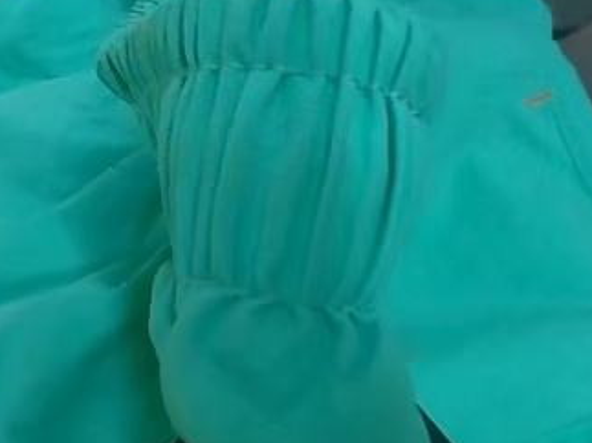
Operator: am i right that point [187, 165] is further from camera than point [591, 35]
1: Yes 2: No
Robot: 2: No
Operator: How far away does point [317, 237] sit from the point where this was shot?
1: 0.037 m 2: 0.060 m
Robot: 2: 0.060 m
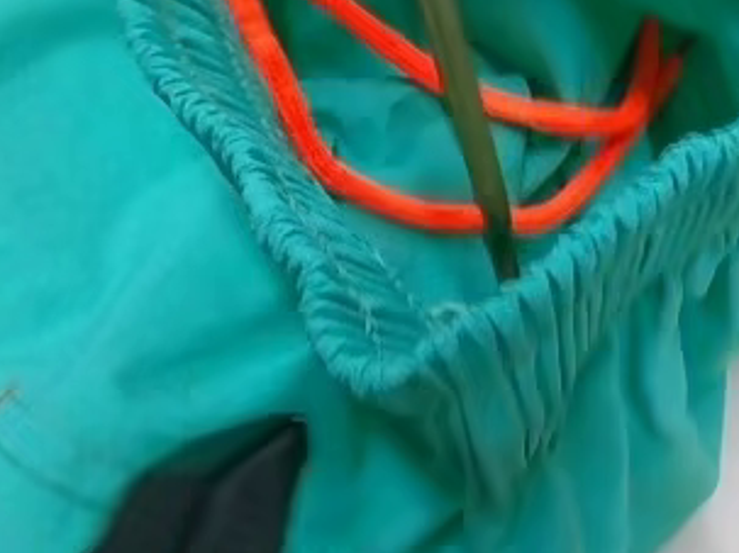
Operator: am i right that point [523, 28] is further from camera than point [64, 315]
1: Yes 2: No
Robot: 1: Yes
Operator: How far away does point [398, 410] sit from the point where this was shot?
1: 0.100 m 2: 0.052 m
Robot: 1: 0.100 m
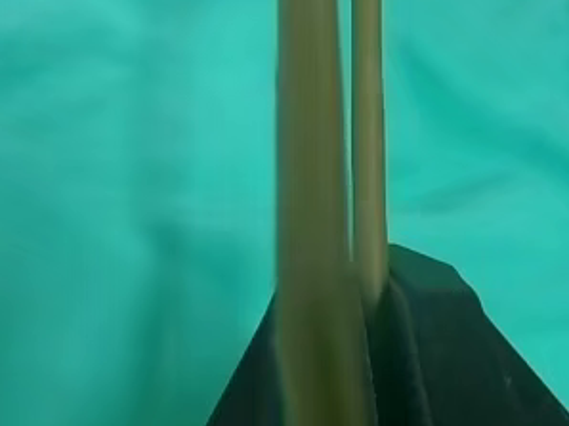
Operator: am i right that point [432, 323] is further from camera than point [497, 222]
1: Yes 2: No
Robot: 2: No
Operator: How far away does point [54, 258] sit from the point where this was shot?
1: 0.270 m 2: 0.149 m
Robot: 2: 0.149 m
